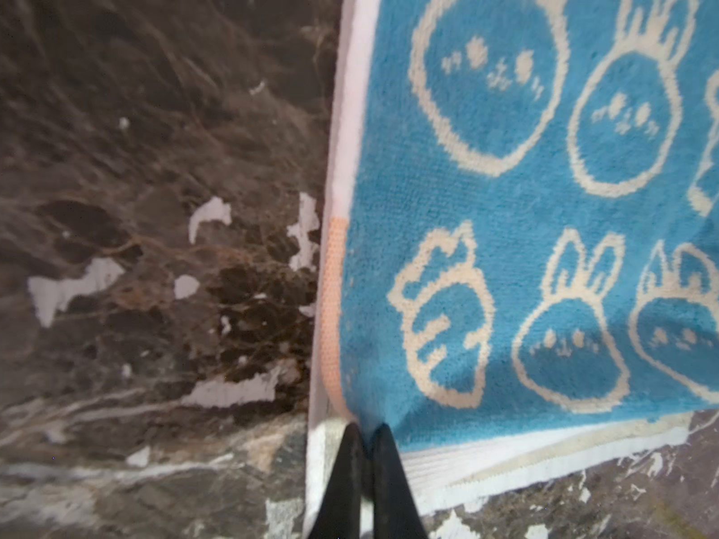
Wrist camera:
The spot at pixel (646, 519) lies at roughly 9.2 inches from the camera.
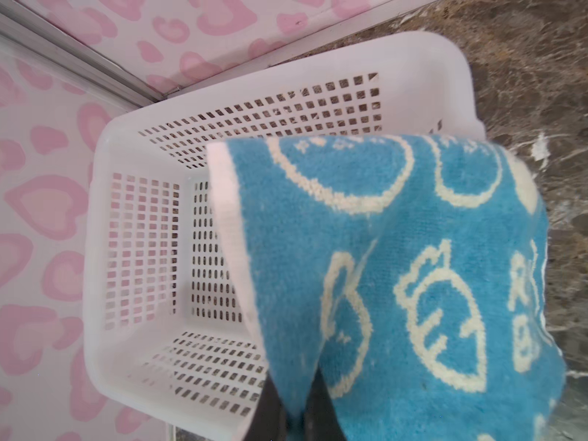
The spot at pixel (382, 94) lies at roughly 7.3 inches from the camera.
